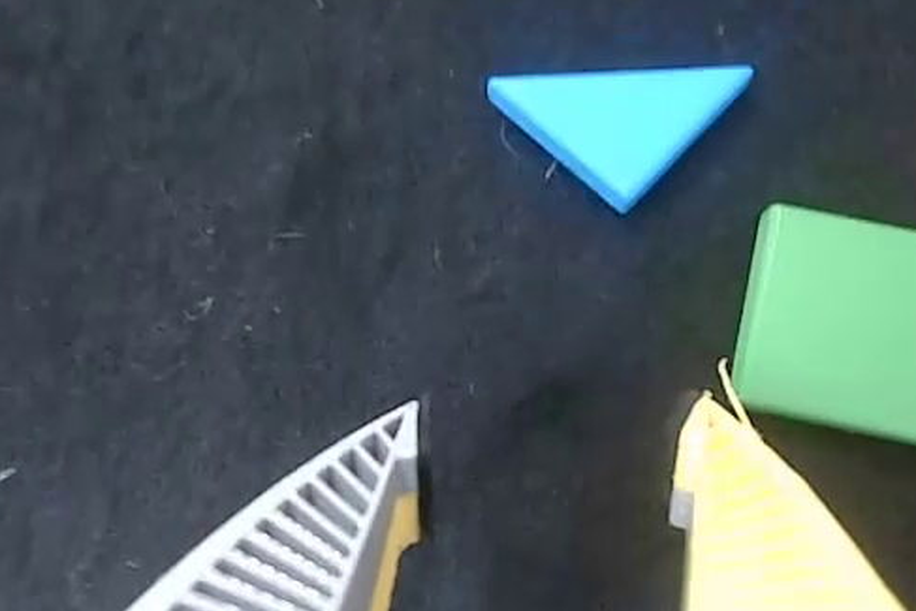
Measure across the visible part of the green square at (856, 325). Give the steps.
Actual span ≈ 3.5 cm
Edge pixels: (836, 428), (877, 223)
Span in pixels = √((877 − 836)² + (428 − 223)²) = 209 px
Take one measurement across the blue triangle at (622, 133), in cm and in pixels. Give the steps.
Actual span ≈ 2.7 cm
Edge pixels: (619, 69), (626, 212)
Span in pixels = √((626 − 619)² + (212 − 69)²) = 143 px
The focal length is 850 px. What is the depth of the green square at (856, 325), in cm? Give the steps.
Distance from the camera = focal length × actual span ÷ span in pixels = 850 × 3.5 ÷ 209 = 14.2 cm
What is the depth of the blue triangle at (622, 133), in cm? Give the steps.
Distance from the camera = focal length × actual span ÷ span in pixels = 850 × 2.7 ÷ 143 = 16.0 cm
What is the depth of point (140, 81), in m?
0.17
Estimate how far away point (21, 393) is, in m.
0.16
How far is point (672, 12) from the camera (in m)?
0.16
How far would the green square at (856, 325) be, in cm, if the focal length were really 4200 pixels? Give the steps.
Distance from the camera = focal length × actual span ÷ span in pixels = 4200 × 3.5 ÷ 209 = 70.3 cm
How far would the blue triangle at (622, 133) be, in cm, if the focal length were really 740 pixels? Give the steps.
Distance from the camera = focal length × actual span ÷ span in pixels = 740 × 2.7 ÷ 143 = 14.0 cm
